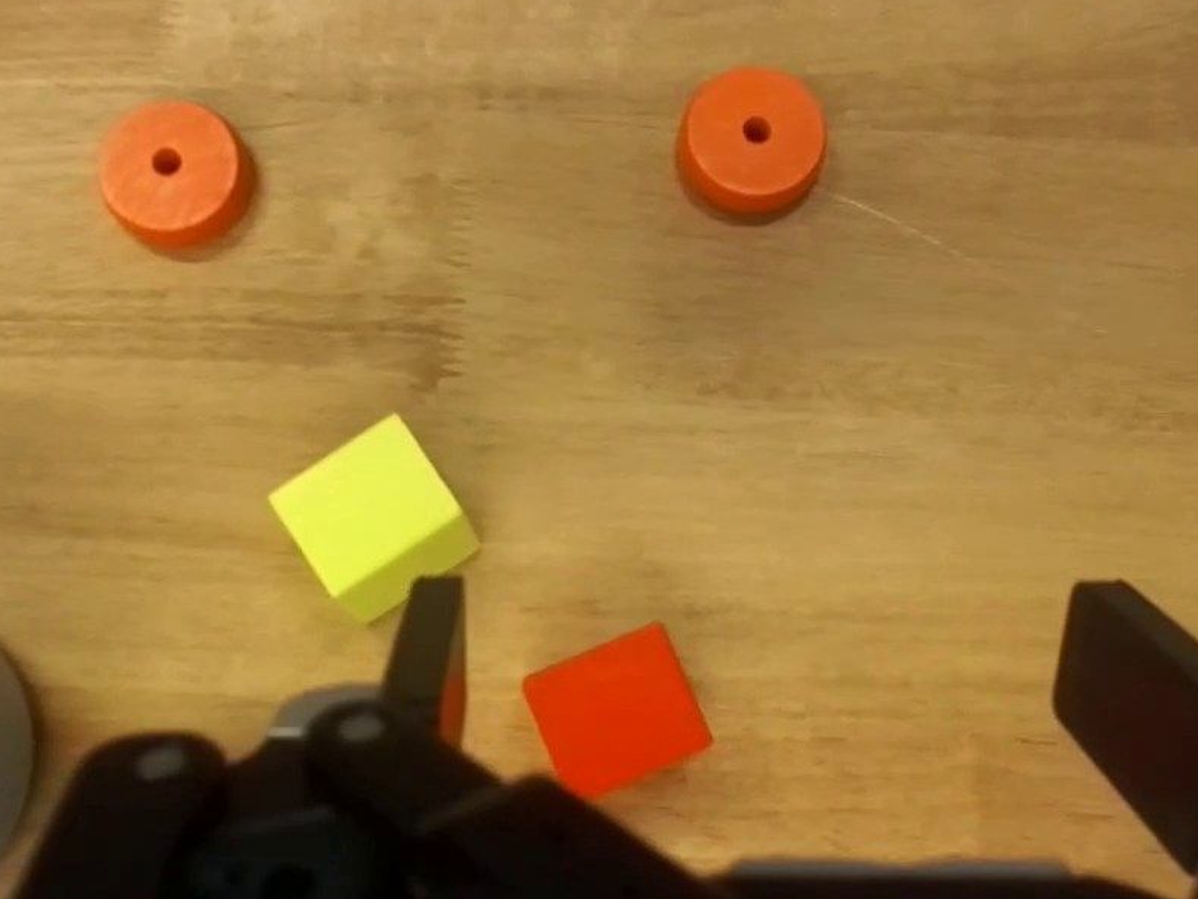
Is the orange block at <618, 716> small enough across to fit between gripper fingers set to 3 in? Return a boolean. True
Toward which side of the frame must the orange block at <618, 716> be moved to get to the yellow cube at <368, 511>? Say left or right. Left.
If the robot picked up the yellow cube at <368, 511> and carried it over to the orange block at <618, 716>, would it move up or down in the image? Down.
